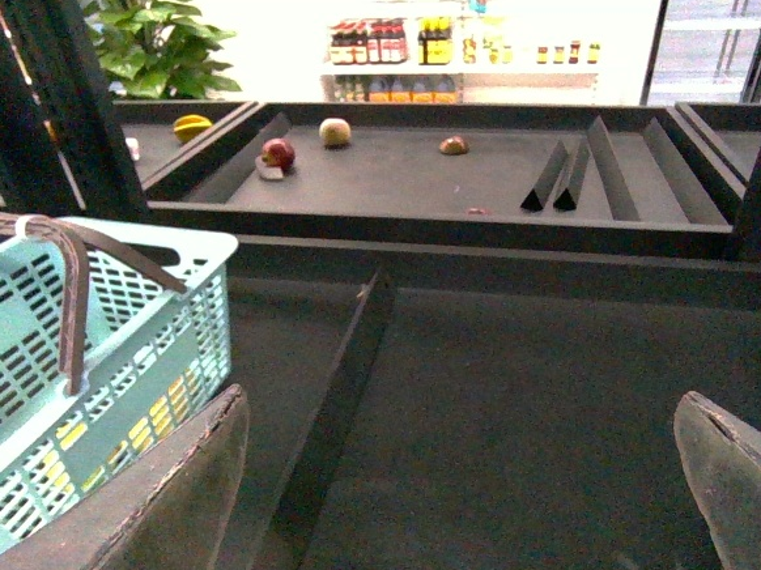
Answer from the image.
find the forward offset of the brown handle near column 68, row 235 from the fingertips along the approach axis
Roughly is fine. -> 28 cm
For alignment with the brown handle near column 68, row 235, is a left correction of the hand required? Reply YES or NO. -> YES
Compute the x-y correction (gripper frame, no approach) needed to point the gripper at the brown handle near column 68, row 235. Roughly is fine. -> 27 cm to the left, then 9 cm down
